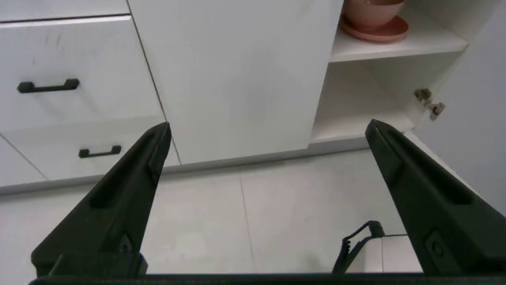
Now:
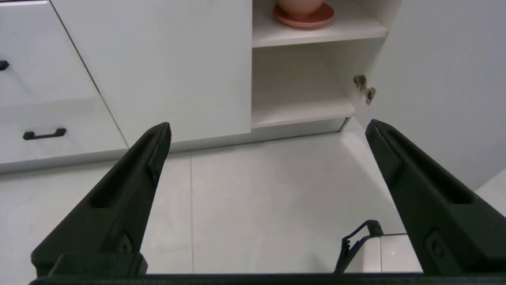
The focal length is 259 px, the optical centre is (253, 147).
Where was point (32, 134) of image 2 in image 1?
[86, 152]
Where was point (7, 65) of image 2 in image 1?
[78, 83]
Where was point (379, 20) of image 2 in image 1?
[456, 34]
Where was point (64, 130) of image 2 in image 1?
[119, 147]
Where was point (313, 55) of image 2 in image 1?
[359, 63]
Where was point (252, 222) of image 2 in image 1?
[314, 244]
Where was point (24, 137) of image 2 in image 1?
[80, 155]
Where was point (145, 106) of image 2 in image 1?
[208, 123]
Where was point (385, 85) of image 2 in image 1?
[455, 99]
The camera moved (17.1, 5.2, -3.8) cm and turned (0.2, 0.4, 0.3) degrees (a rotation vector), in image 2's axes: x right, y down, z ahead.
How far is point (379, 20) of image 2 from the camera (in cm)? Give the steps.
Same point in image 1: (456, 34)
Lens distortion: small
With the camera's turn undone = (456, 34) rotated by (-0.2, -0.4, -0.3) degrees = (452, 35)
Disparity in x = 452 − 379 = 73 px
Pixels from centre = 452 − 253 = 199 px
Depth = (focal length × move right − pixels from centre × move ahead) / disparity = (259 × 17.1 − 199 × (-3.8)) / 73 = (4428.9 − (-756.2)) / 73 = 5185.1 / 73 = 71.0 cm
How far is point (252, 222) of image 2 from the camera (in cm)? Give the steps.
Same point in image 1: (314, 244)
Lens distortion: small
With the camera's turn undone = (314, 244) rotated by (-0.2, -0.4, -0.3) degrees = (313, 245)
Disparity in x = 313 − 252 = 61 px
Pixels from centre = 313 − 253 = 60 px
Depth = (focal length × move right − pixels from centre × move ahead) / disparity = (259 × 17.1 − 60 × (-3.8)) / 61 = (4428.9 − (-228)) / 61 = 4656.9 / 61 = 76.3 cm
